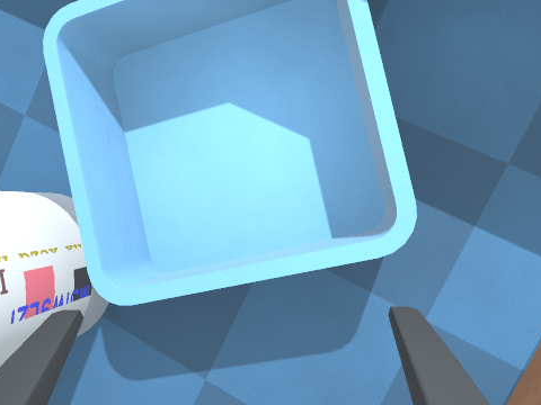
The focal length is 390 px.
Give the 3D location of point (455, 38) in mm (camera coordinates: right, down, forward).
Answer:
(63, -56, 133)

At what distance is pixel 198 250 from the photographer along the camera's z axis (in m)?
0.146

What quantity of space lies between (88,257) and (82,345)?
0.061 m

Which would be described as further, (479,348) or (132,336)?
(132,336)

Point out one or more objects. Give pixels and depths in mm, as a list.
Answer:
- tray (224,141): 144 mm

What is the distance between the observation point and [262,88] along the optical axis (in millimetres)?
142

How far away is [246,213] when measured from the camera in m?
0.143

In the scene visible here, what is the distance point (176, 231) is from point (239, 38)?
76 millimetres

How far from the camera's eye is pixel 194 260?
0.147 meters

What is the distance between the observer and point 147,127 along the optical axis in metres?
0.150

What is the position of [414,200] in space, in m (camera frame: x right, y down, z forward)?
(0.038, 0.000, 0.103)

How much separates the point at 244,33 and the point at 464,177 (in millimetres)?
94

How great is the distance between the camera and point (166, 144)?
0.488 feet

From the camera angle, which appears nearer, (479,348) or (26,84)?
(479,348)

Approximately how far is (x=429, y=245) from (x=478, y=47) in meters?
0.069

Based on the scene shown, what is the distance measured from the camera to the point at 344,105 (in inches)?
5.37

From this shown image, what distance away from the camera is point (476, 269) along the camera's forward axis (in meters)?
0.131
